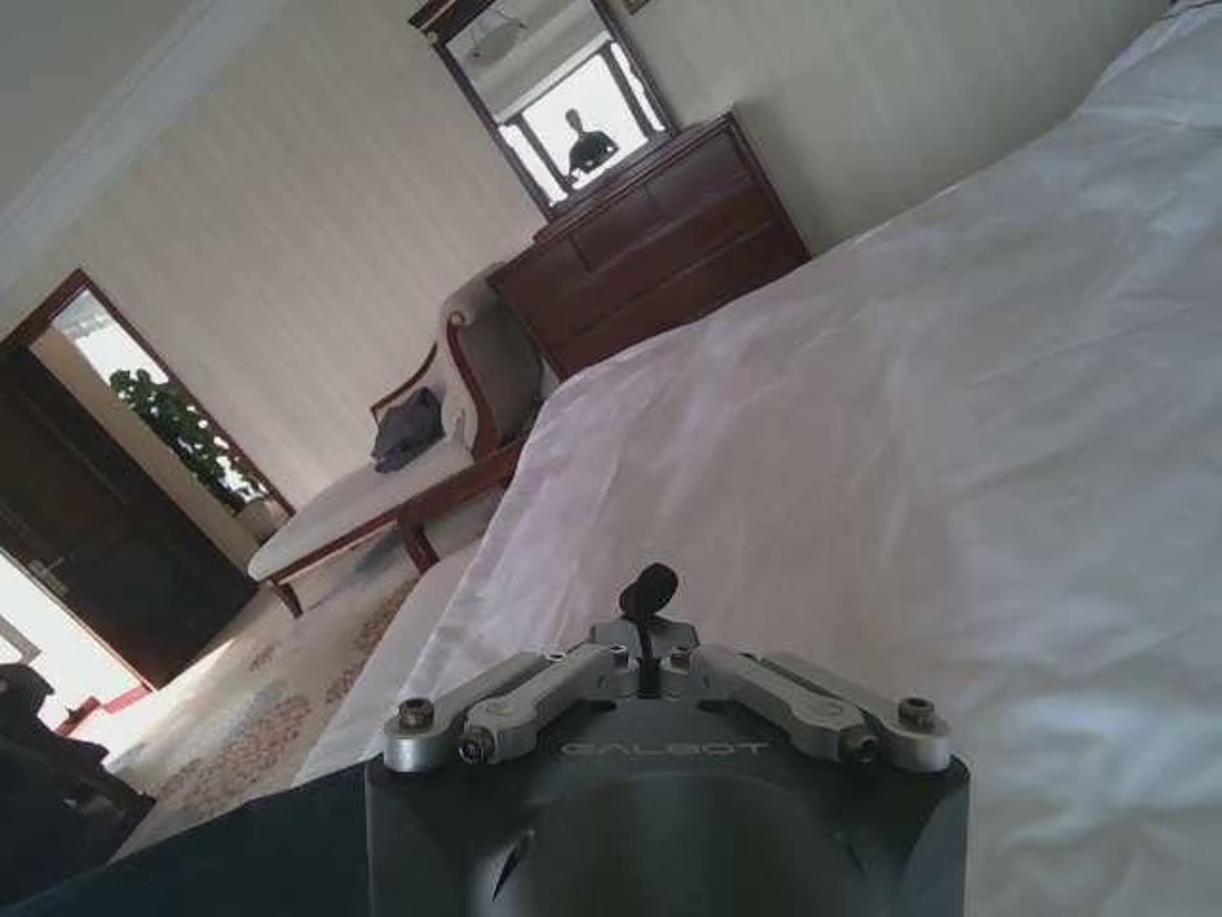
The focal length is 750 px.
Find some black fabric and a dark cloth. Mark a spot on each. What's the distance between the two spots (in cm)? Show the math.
Black fabric: pixel (409, 428), depth ~ 344.7 cm
Dark cloth: pixel (596, 148), depth ~ 323.8 cm
Difference across the image ~ 149.0 cm
Depth difference = 344.7 - 323.8 = 20.9 cm
Distance = sqrt(difference across the image**2 + depth difference**2) = sqrt(149.0**2 + 20.9**2) = 150.5 cm
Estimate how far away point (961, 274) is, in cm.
94.5
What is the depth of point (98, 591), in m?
4.291
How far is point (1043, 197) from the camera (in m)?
1.027
